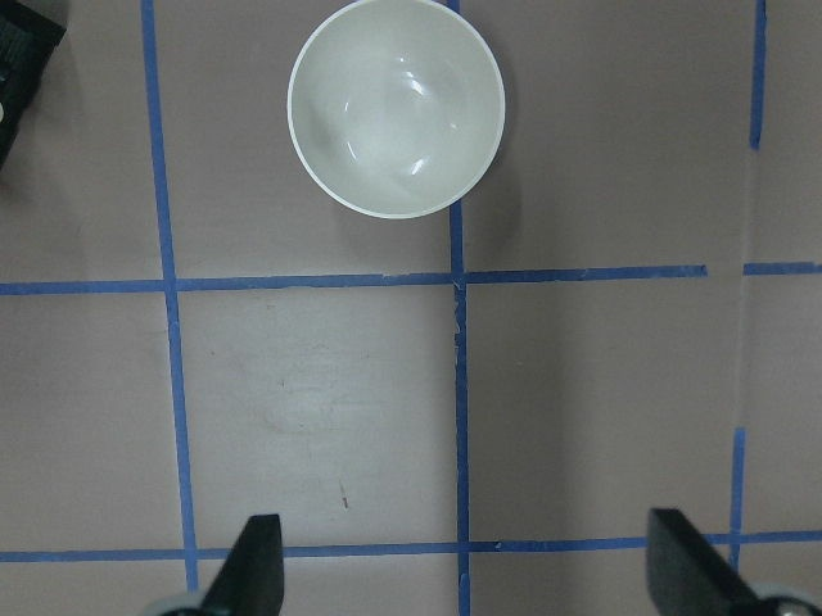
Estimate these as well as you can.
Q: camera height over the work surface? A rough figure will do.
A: 50 centimetres
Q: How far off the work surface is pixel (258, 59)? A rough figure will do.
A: 0 centimetres
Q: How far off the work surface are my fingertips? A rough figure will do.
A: 34 centimetres
